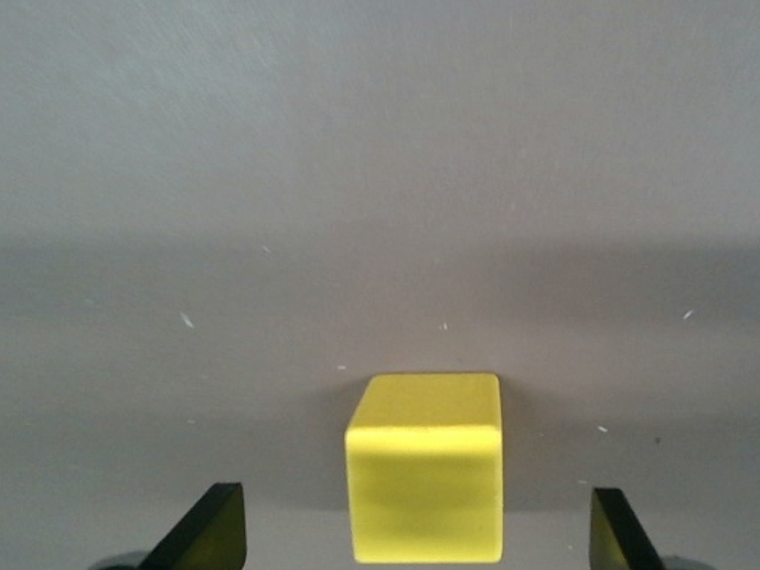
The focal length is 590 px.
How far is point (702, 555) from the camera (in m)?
0.247
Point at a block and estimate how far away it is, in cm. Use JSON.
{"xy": [425, 430], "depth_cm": 18.9}
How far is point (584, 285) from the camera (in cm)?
22.3
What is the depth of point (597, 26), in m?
0.202
